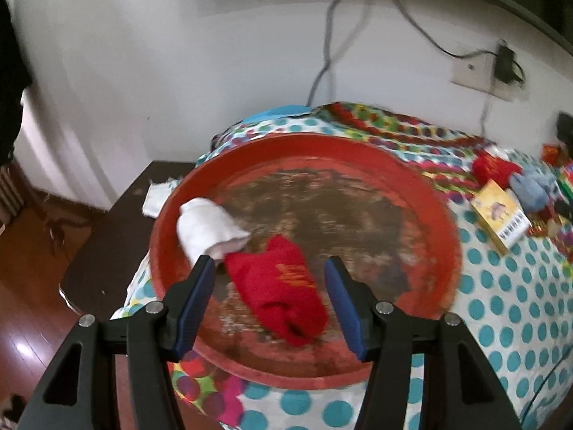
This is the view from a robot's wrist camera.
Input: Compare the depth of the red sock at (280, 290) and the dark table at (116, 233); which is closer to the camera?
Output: red sock
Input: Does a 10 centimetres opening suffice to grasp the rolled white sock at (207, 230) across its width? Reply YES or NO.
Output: YES
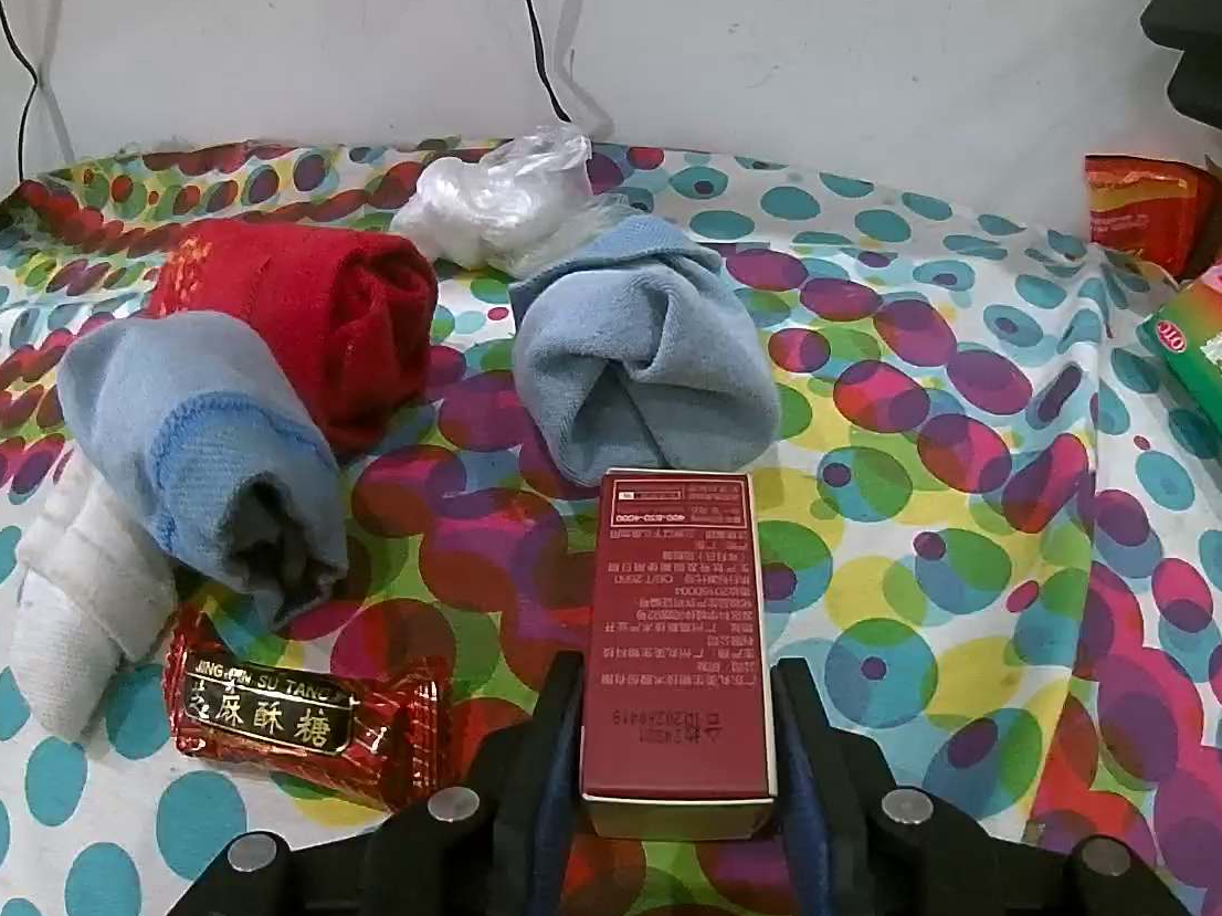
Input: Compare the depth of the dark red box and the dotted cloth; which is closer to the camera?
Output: dark red box
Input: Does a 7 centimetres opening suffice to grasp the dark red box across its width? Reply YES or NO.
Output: YES
